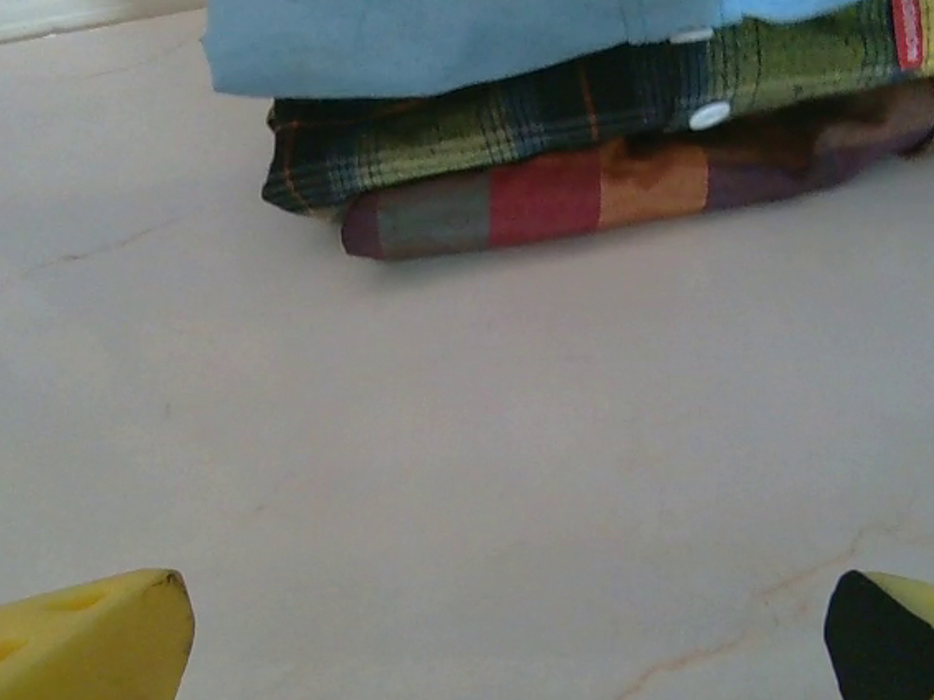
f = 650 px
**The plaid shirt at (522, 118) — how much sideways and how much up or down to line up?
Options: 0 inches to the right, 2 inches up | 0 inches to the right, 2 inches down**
0 inches to the right, 2 inches up

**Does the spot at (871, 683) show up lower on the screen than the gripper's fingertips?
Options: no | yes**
yes

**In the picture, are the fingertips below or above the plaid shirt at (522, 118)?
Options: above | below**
below

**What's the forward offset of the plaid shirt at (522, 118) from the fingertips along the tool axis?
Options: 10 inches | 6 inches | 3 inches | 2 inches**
6 inches

